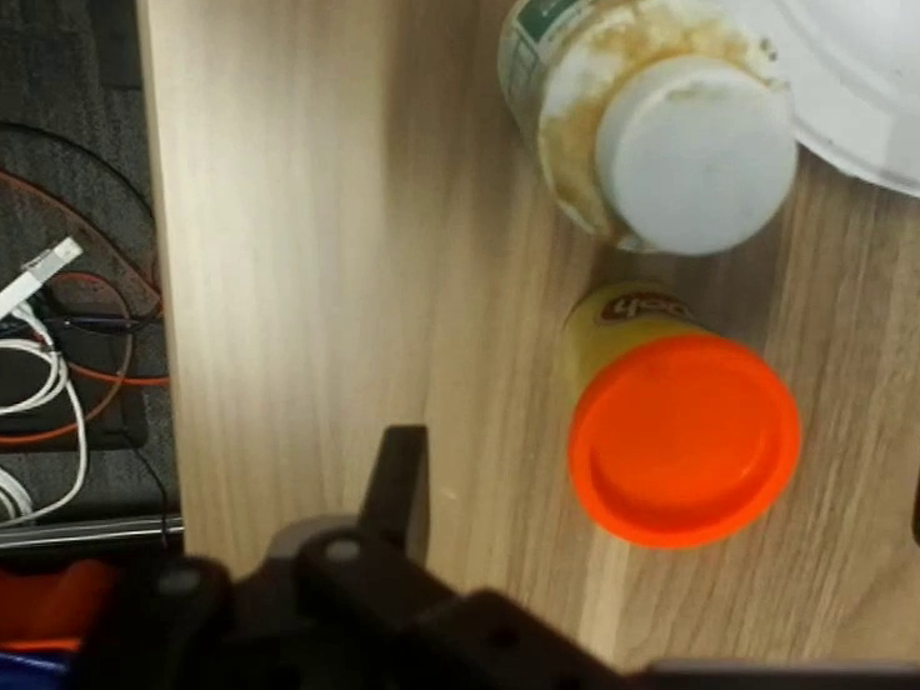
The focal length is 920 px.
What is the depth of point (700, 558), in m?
0.28
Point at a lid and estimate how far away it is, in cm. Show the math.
Location: (685, 423)
Edges: (570, 469), (795, 413)
Apparent size = √((795 − 570)² + (469 − 413)²) = 232 px
True size ≈ 5.0 cm
Distance = focal length × true size / apparent size = 920 × 5.0 / 232 = 19.8 cm
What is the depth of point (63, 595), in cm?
131.0
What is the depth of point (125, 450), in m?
1.45
